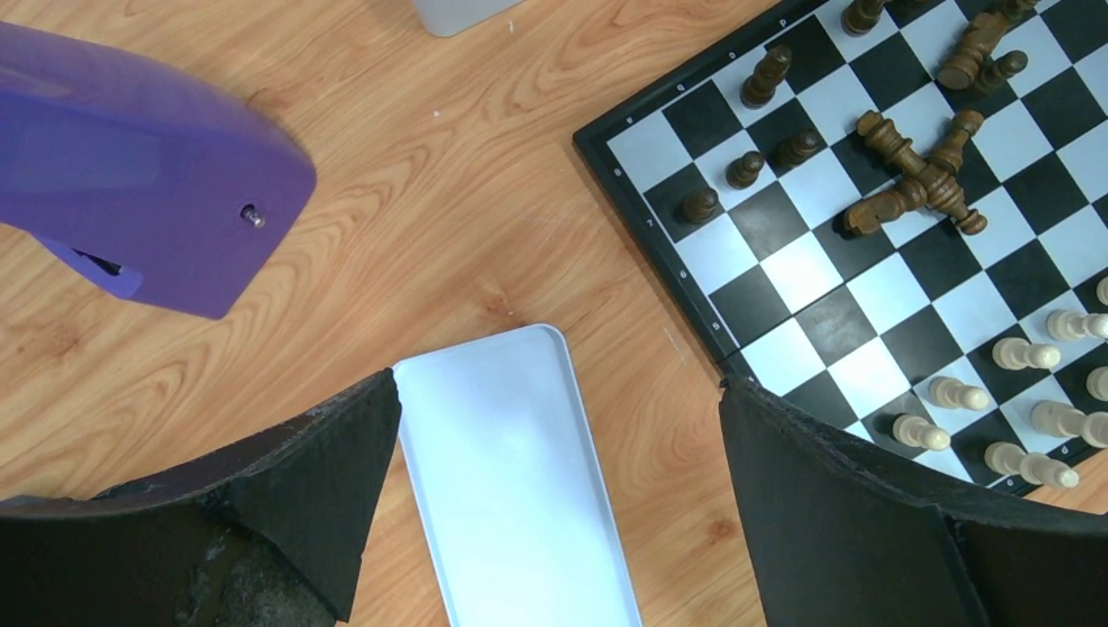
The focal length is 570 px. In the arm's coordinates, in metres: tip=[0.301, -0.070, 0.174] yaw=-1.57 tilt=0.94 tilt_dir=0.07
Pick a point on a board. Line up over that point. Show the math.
Board: at (840, 316)
Spot straight below the gripper: (582, 363)
Gap right in the picture ~ 0.134 m
Gap up in the picture ~ 0.027 m
Picture right, in the arm's axes = (cos(yaw), sin(yaw)) = (cos(-1.57), sin(-1.57)) = (0.001, -1.000)
Picture up, in the arm's axes = (-sin(yaw), cos(yaw)) = (1.000, 0.001)
Move = gap right * picture right + gap up * picture up = 0.134 * (0.001, -1.000) + 0.027 * (1.000, 0.001) = (0.027, -0.134) m
New position = tip + move = (0.301, -0.070) + (0.027, -0.134) = (0.328, -0.204) m
Length of the move = sqrt(0.027**2 + (-0.134)**2) = 0.137 m
Already lined up (within 0.02 m)? 0.137 >= 0.02, so no
